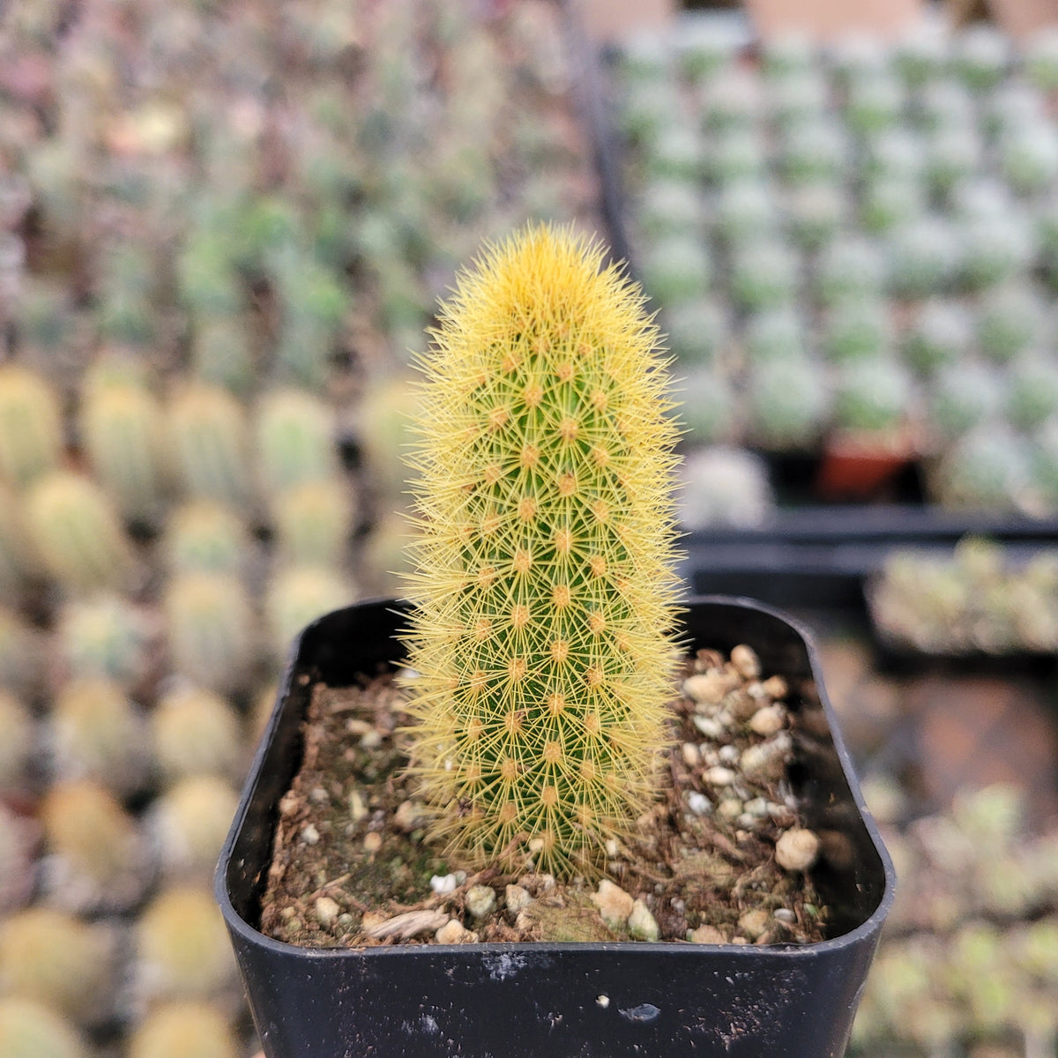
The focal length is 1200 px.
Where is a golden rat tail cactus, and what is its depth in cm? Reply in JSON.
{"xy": [544, 560], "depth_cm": 11.0}
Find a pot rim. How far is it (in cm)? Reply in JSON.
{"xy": [557, 949], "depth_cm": 10.4}
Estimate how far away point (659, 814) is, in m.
0.13
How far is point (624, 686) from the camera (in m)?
0.12
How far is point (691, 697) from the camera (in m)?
0.14
